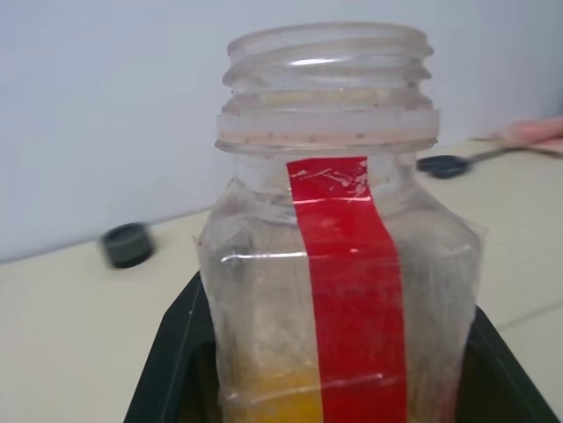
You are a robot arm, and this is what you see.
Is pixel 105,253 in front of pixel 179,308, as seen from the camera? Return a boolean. false
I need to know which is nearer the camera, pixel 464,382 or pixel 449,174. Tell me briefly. From the camera's viewpoint, the closer of pixel 464,382 and pixel 449,174 is pixel 464,382.
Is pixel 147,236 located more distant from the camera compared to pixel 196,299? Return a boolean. true
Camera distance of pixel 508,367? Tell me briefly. Pixel 508,367 is at a depth of 6.2cm.
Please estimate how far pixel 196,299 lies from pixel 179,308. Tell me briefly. Between pixel 196,299 and pixel 179,308, the distance is 0.4cm.
